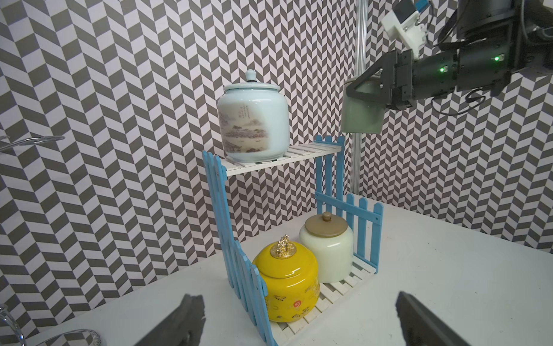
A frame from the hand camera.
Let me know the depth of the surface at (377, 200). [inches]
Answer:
35.5 inches
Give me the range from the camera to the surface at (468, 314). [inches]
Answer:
13.1 inches
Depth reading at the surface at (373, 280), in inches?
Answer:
17.2 inches
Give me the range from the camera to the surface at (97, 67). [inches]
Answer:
16.5 inches
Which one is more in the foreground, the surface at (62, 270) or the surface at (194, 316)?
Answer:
The surface at (194, 316)
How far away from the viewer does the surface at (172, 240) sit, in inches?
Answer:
20.9 inches
